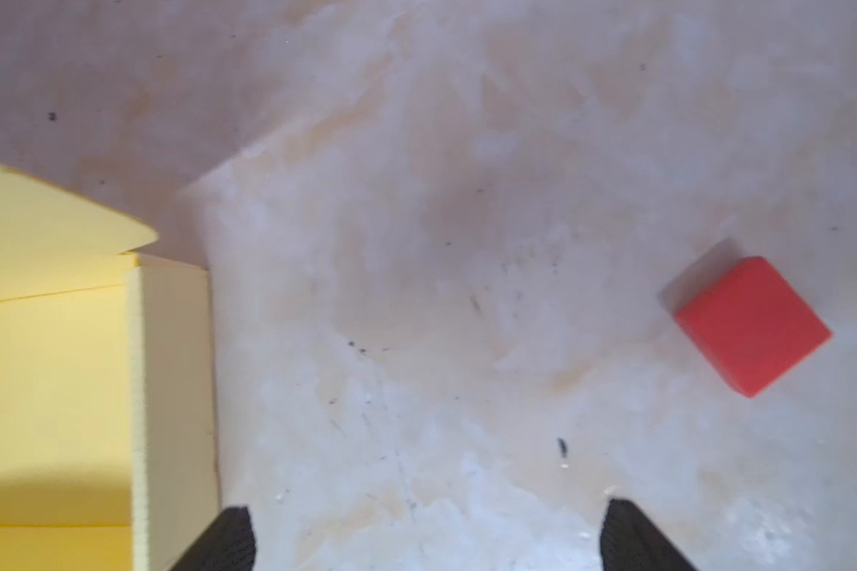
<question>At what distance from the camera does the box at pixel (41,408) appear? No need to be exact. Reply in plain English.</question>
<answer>The depth is 0.23 meters.</answer>
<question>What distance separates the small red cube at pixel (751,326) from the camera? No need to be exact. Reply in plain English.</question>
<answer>It's about 0.15 meters away.</answer>
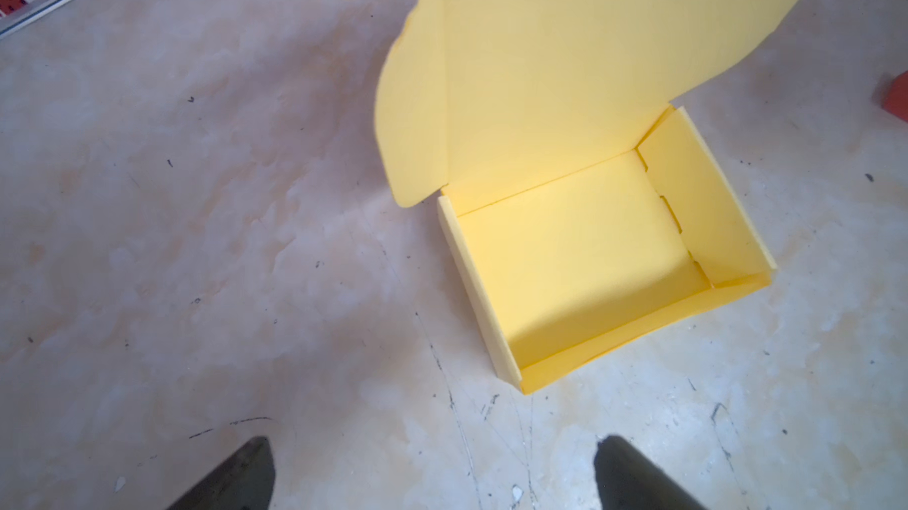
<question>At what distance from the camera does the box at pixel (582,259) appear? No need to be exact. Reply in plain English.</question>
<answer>The depth is 0.22 meters.</answer>
